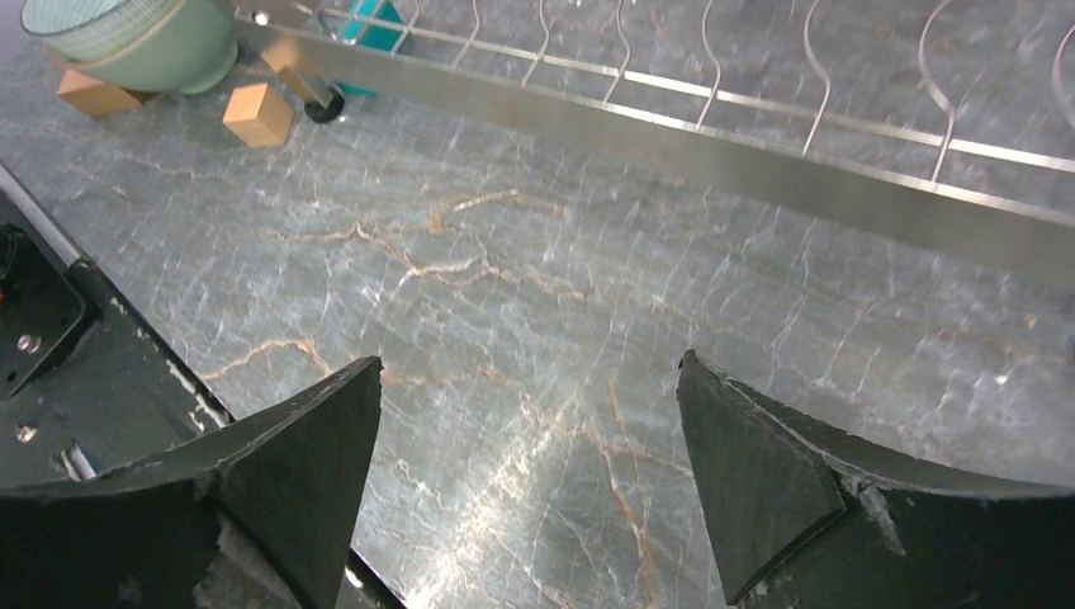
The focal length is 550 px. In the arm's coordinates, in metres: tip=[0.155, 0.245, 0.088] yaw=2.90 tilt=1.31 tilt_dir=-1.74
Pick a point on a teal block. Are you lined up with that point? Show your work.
Teal block: at (364, 31)
Where the gripper would land, going straight down: (584, 425)
Offset right in the picture ≈ -0.111 m
Offset up in the picture ≈ 0.221 m
Picture right, in the arm's axes = (cos(yaw), sin(yaw)) = (cos(2.90), sin(2.90)) = (-0.971, 0.239)
Picture up, in the arm's axes = (-sin(yaw), cos(yaw)) = (-0.239, -0.971)
Move = offset right × picture right + offset up × picture up = -0.111 × (-0.971, 0.239) + 0.221 × (-0.239, -0.971) = (0.055, -0.241) m
Goal = tip + move = (0.155, 0.245) + (0.055, -0.241) = (0.210, 0.004) m
Length of the move = √(0.055² + (-0.241)²) = 0.247 m
Lined up (within 0.02 m)? 0.247 ≥ 0.02, so no
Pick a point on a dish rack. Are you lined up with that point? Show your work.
Dish rack: at (479, 85)
Where the gripper would land, going straight down: (584, 425)
Offset right in the picture ≈ -0.020 m
Offset up in the picture ≈ 0.110 m
Picture right, in the arm's axes = (cos(yaw), sin(yaw)) = (cos(2.90), sin(2.90)) = (-0.971, 0.239)
Picture up, in the arm's axes = (-sin(yaw), cos(yaw)) = (-0.239, -0.971)
Move = offset right × picture right + offset up × picture up = -0.020 × (-0.971, 0.239) + 0.110 × (-0.239, -0.971) = (-0.007, -0.112) m
Goal = tip + move = (0.155, 0.245) + (-0.007, -0.112) = (0.148, 0.133) m
Length of the move = √((-0.007)² + (-0.112)²) = 0.112 m
Lined up (within 0.02 m)? 0.112 ≥ 0.02, so no
